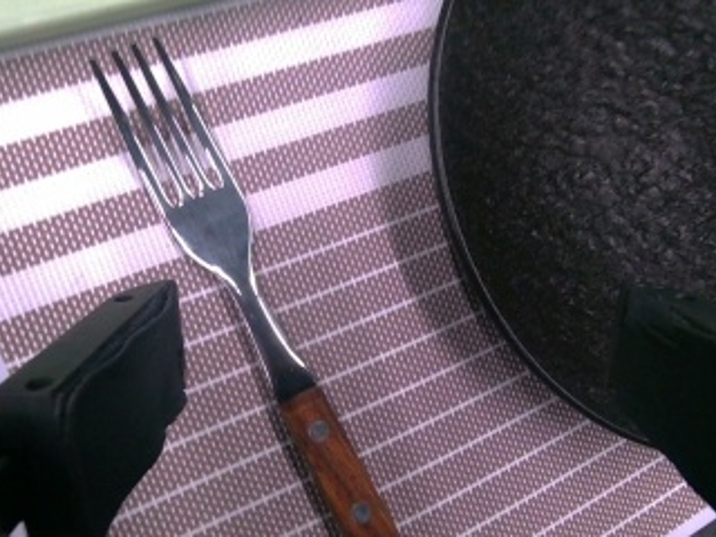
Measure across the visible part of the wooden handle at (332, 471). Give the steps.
True size ≈ 1.4 cm
Opposite edges: (316, 481), (357, 458)
Apparent size = √((357 − 316)² + (481 − 458)²) = 47 px
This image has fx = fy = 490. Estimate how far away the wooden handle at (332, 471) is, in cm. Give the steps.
Distance = focal length × true size / apparent size = 490 × 1.4 / 47 = 14.6 cm
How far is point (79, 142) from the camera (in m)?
0.138
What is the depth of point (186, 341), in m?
0.142
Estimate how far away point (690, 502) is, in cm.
17.7
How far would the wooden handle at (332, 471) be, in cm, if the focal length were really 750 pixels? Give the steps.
Distance = focal length × true size / apparent size = 750 × 1.4 / 47 = 22.3 cm
